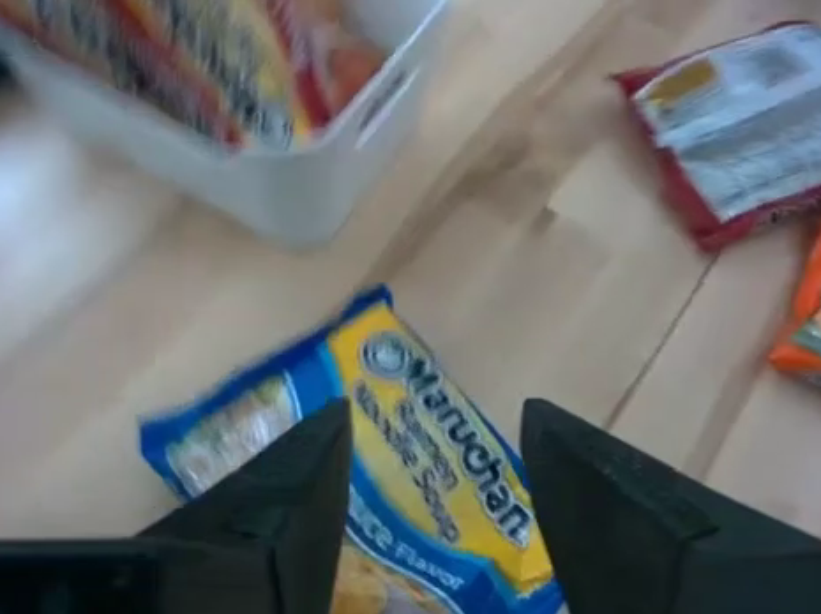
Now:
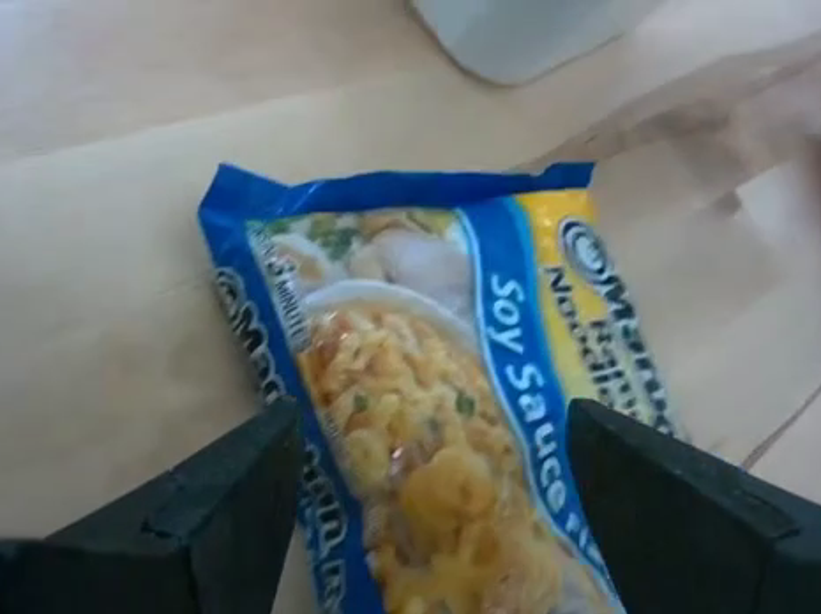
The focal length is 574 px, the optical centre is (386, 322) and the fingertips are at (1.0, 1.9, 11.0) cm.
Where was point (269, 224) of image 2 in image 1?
[178, 443]
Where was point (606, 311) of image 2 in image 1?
[408, 391]
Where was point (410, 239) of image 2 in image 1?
[257, 415]
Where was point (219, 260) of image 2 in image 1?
[160, 479]
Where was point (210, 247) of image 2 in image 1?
[158, 473]
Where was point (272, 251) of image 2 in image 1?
[180, 461]
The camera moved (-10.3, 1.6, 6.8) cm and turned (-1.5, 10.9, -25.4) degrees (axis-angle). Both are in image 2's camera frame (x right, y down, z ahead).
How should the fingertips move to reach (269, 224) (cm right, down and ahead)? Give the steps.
Same point in image 1: (178, 443)
Lens distortion: small
Corrected for the turn = (178, 443) rotated by (1.5, -10.9, 25.4) degrees = (15, 303)
Parallax in x = 15 - 269 = -254 px
Pixels from centre = 15 - 386 = -371 px
Depth = (focal length * move right - pixels from centre * move ahead) / parallax = (574 * (-10.3) - (-371) * 6.8) / (-254) = (-5912.2 - (-2522.8)) / (-254) = -3389.4 / (-254) = 13.3 cm
Right of the camera = (x - centre x) * depth / focal length = (269 - 386) * 13.3 / 574 = -2.7 cm
Down from the camera = (y - centre y) * depth / focal length = (224 - 322) * 13.3 / 574 = -2.3 cm
From the fingertips = (right, down, depth) - fingertips = (-2.7, -2.3, 13.3) - (1.0, 1.9, 11.0) = (-3.7, -4.2, 2.3) cm
Between the fingers? no
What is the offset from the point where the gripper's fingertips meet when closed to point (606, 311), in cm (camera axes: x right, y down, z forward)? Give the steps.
Same point in image 1: (408, 391)
Lens distortion: small
Corrected for the turn = (408, 391) rotated by (1.5, -10.9, 25.4) degrees = (273, 356)
Parallax in x = 273 - 606 = -333 px
Pixels from centre = 273 - 386 = -113 px
Depth = (focal length * move right - pixels from centre * move ahead) / parallax = (574 * (-10.3) - (-113) * 6.8) / (-333) = (-5912.2 - (-768.4)) / (-333) = -5143.8 / (-333) = 15.4 cm
Right of the camera = (x - centre x) * depth / focal length = (606 - 386) * 15.4 / 574 = 5.9 cm
Down from the camera = (y - centre y) * depth / focal length = (311 - 322) * 15.4 / 574 = -0.3 cm
From the fingertips = (right, down, depth) - fingertips = (5.9, -0.3, 15.4) - (1.0, 1.9, 11.0) = (4.9, -2.2, 4.4) cm
Between the fingers? no
